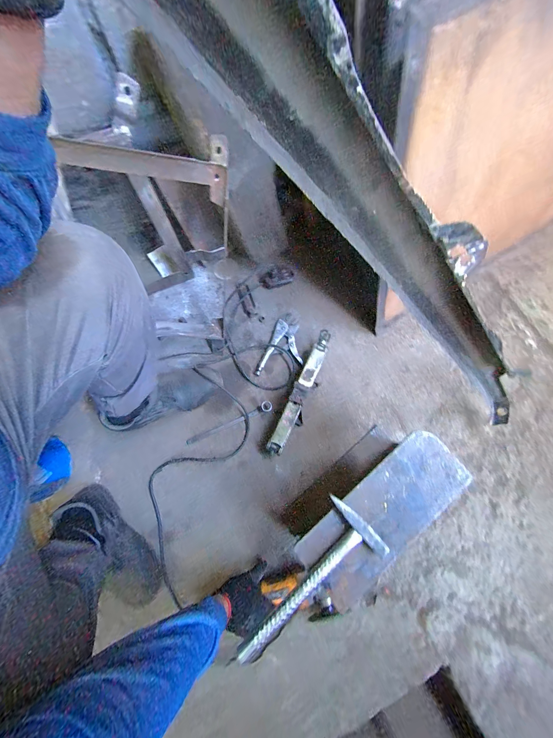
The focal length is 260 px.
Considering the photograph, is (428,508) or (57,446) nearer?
(428,508)

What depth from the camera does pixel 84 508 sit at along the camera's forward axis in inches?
22.75

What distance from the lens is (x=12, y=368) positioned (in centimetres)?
32.1

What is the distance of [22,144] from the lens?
16.8 centimetres

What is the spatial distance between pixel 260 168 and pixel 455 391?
2.532ft

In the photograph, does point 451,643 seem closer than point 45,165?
No

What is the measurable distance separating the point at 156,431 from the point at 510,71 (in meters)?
1.012

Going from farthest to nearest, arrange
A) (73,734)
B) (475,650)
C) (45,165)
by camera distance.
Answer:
1. (475,650)
2. (73,734)
3. (45,165)

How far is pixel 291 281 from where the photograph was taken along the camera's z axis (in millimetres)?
809

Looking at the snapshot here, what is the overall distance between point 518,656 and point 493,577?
145 mm

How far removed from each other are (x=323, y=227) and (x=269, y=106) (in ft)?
2.010

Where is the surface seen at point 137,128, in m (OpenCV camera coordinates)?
(-0.271, -0.470, 0.516)

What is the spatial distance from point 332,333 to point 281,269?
24.6 centimetres

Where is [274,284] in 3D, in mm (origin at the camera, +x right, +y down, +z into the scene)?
(-5, -260, 816)

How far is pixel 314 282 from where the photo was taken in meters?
0.803

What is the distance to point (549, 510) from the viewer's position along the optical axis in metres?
0.653

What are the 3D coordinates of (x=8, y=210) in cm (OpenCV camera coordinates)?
(-20.3, -12.0, 20.0)

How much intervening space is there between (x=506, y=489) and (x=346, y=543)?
0.540 m

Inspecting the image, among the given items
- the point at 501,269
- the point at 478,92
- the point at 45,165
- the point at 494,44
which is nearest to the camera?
the point at 45,165

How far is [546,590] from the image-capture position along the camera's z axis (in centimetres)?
59.7

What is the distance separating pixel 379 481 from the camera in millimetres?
466

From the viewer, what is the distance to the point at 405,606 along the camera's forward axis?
0.610m

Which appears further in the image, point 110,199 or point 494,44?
point 110,199
